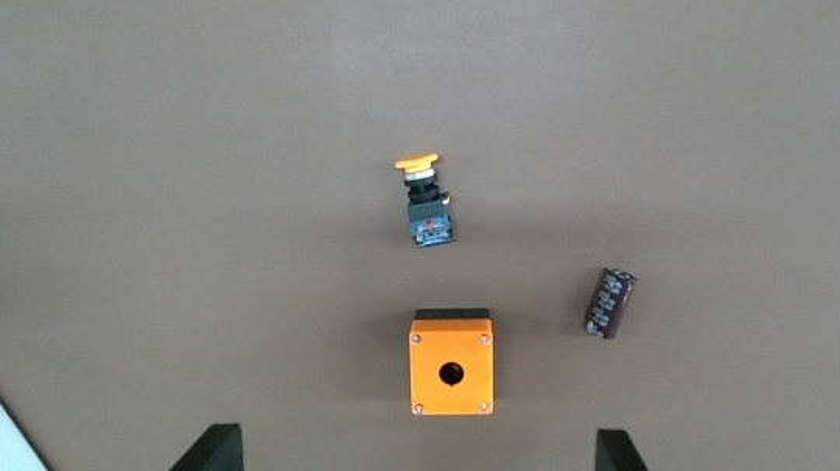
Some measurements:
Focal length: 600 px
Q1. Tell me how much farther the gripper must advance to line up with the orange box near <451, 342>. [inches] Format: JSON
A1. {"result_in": 13.7}

